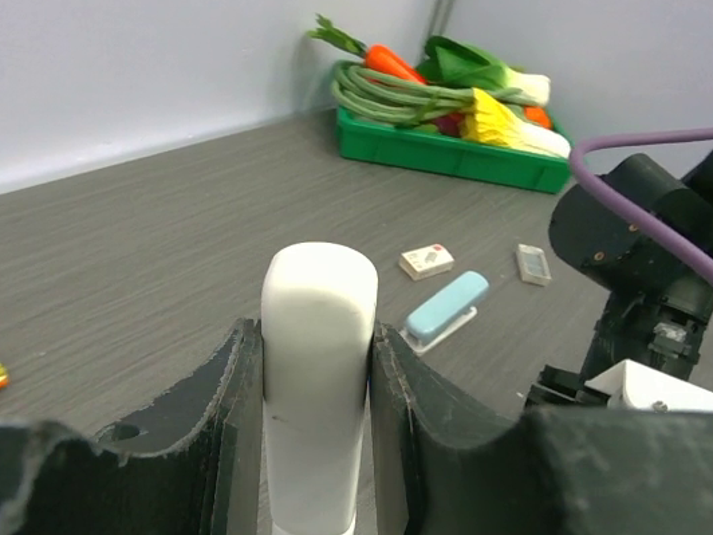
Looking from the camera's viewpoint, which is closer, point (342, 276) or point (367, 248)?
point (342, 276)

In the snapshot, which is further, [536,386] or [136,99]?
[136,99]

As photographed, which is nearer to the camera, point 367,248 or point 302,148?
point 367,248

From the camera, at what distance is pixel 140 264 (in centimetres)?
50.6

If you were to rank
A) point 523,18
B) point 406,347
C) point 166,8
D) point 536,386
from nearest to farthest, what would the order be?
point 406,347 → point 536,386 → point 166,8 → point 523,18

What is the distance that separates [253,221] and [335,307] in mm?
491

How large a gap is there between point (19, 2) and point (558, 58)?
783 millimetres

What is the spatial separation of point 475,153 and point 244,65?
0.349m

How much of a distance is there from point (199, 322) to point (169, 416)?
40.7 cm

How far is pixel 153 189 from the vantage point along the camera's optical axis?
0.602 metres

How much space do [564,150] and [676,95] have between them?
191 mm

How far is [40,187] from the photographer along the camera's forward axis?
558mm

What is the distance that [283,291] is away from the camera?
0.123 meters

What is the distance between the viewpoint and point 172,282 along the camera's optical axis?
0.499 meters

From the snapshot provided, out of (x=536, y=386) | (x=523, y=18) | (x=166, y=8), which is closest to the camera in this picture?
(x=536, y=386)

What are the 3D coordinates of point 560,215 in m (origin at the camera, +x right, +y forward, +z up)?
(0.117, 0.307, 0.030)

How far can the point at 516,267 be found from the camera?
644mm

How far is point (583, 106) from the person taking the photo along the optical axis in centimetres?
89.5

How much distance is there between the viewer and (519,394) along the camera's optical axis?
19.26 inches

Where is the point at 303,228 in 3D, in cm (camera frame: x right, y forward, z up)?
(-6.2, 60.9, 4.5)

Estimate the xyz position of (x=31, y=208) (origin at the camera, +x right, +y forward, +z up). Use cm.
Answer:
(-34.0, 53.0, 6.2)

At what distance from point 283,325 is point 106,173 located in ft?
1.862

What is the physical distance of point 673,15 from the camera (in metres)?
0.774
